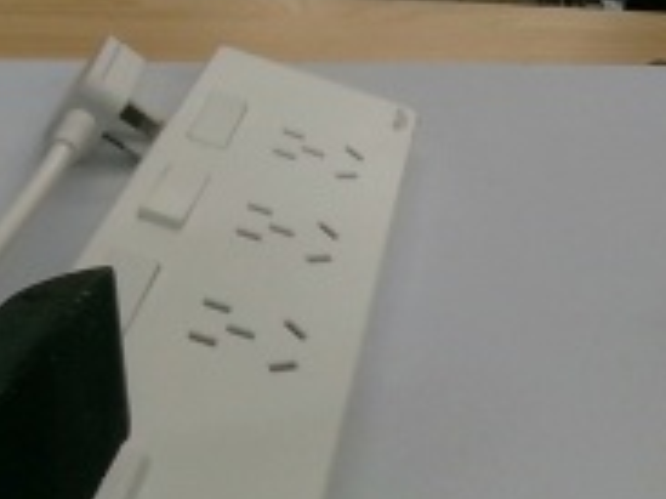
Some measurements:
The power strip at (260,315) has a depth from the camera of 0.228 m.
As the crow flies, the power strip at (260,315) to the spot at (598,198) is 0.194 m.
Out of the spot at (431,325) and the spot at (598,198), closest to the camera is the spot at (431,325).
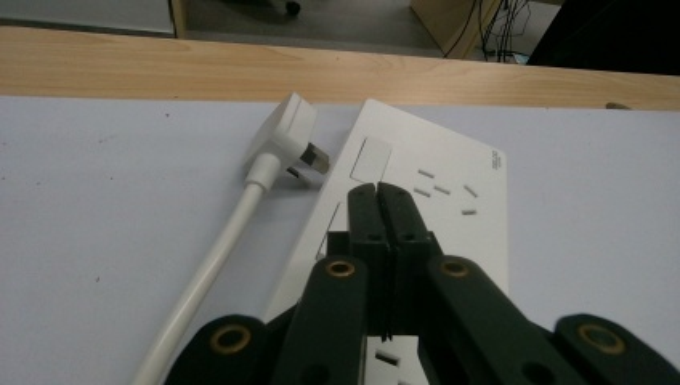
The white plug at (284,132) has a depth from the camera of 0.149 m.
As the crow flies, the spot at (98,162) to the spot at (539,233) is 0.231 m.
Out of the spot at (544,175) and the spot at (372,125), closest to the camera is the spot at (372,125).
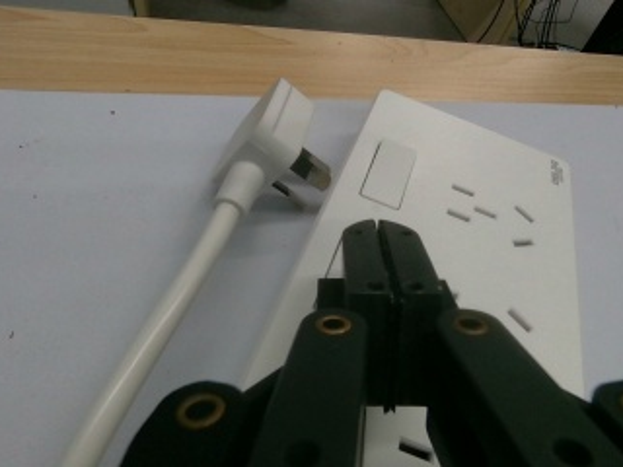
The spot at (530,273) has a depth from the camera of 0.130 m.
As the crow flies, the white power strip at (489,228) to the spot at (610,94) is 0.270 m.
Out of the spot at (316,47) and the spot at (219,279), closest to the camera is the spot at (219,279).
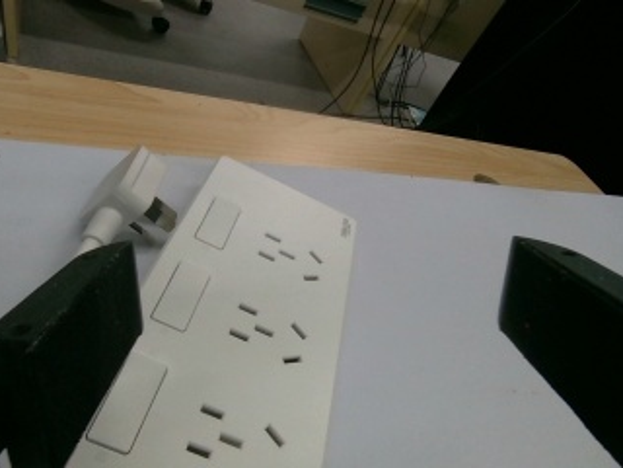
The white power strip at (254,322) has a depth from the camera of 0.170 m.
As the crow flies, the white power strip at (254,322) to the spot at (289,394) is 0.031 m.
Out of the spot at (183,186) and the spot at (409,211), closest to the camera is the spot at (183,186).
